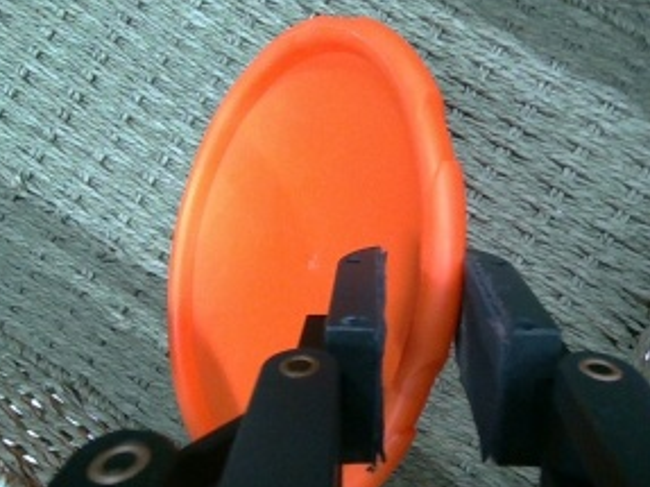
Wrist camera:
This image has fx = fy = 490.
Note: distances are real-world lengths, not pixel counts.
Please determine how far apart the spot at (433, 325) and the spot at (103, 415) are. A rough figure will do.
~17 centimetres
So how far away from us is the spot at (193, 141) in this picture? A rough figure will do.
~22 centimetres
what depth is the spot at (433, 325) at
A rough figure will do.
~9 centimetres
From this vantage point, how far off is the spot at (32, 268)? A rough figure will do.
~23 centimetres
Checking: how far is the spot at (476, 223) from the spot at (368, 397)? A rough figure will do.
~14 centimetres
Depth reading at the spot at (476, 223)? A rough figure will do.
~20 centimetres
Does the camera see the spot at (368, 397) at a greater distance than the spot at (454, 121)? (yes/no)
No
